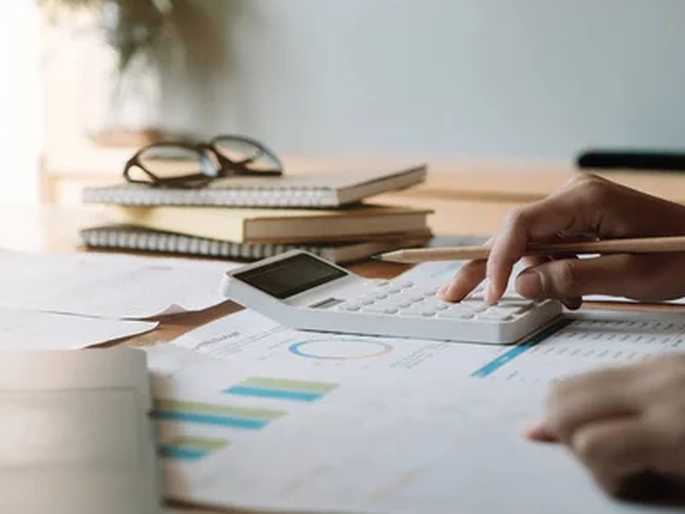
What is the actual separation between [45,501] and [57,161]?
9.18 ft

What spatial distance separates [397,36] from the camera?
2874 millimetres

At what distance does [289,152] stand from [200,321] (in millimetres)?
2102

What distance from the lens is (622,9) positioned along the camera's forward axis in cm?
263

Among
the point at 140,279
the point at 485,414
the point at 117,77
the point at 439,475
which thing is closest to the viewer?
the point at 439,475

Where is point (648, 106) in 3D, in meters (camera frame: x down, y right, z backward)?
(-0.32, 0.65, -2.62)

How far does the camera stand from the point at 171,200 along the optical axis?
1315 millimetres

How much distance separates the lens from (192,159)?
1.41m

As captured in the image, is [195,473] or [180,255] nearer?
[195,473]

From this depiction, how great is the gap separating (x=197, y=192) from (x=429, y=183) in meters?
1.35

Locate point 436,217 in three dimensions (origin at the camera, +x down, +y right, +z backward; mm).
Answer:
(-83, 198, -2618)

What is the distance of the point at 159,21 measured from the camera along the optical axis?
10.1ft

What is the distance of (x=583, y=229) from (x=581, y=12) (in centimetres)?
180

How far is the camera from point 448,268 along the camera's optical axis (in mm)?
1200

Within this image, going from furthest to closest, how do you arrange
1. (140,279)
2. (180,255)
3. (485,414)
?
1. (180,255)
2. (140,279)
3. (485,414)

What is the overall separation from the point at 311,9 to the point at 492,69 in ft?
1.62

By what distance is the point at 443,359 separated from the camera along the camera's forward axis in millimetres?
768

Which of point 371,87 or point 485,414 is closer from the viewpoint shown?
point 485,414

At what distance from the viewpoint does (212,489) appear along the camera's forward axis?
523 millimetres

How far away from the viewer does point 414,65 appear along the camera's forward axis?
2859 mm

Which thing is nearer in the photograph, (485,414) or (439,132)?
(485,414)

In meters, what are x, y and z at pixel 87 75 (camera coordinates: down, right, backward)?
(-0.47, -0.66, -3.24)

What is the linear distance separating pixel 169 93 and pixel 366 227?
1.97m
